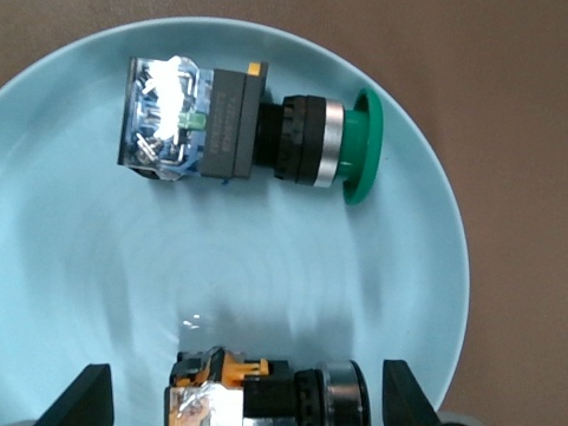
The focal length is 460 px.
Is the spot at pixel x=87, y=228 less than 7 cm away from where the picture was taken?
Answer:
no
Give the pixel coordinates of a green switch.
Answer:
x=240, y=131
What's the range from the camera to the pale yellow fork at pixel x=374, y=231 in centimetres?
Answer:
I can't spot any pale yellow fork.
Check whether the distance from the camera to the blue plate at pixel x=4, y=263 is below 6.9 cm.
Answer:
no
